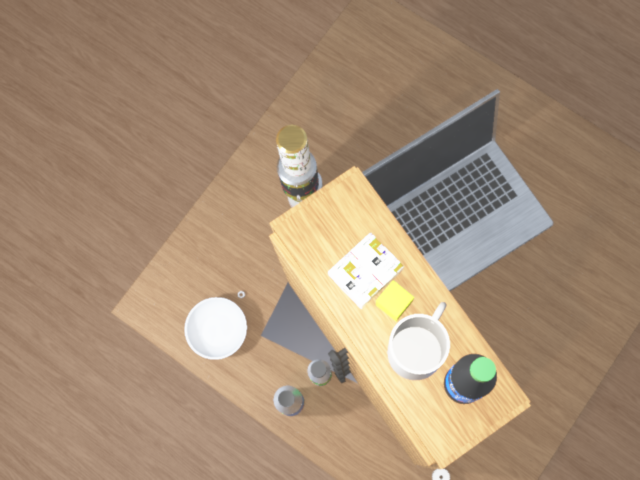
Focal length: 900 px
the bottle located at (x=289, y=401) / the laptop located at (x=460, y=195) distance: 2 ft
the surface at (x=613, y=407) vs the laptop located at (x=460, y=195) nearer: the laptop located at (x=460, y=195)
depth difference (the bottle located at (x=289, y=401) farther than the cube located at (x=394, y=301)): 1 ft
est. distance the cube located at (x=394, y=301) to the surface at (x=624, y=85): 5 ft
